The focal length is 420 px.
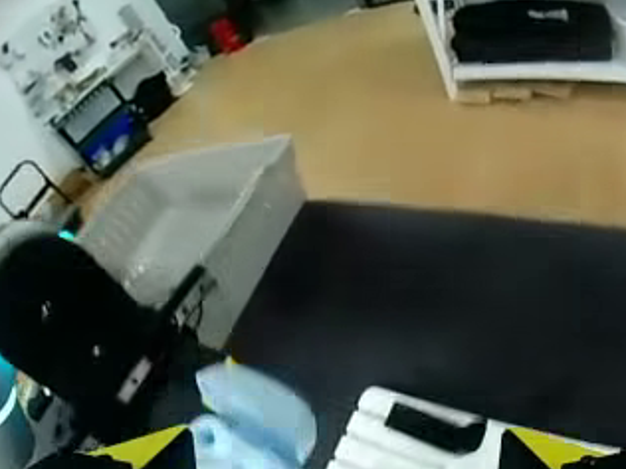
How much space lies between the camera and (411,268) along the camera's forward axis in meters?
0.356

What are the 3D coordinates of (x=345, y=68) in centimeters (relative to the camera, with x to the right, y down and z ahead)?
(19.2, -112.4, 266.4)

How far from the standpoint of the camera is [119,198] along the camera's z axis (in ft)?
2.011

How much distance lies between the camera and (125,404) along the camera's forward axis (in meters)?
0.180

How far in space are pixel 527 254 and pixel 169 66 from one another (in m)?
4.655

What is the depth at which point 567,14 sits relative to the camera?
1.394m

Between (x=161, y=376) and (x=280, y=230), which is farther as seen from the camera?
(x=280, y=230)

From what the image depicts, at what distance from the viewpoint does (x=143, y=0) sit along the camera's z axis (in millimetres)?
3981

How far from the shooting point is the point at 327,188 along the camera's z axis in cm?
181.9

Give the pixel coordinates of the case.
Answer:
(248, 450)

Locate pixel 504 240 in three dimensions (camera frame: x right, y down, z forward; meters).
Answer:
(0.161, 0.002, 0.330)

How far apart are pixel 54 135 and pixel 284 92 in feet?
7.808

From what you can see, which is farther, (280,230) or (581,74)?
(581,74)

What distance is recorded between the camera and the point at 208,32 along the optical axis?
427.4 cm

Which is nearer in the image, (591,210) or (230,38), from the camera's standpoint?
(591,210)

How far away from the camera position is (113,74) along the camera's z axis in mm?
3686

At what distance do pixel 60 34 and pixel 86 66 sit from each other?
1.577 ft

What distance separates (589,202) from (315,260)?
1171 mm
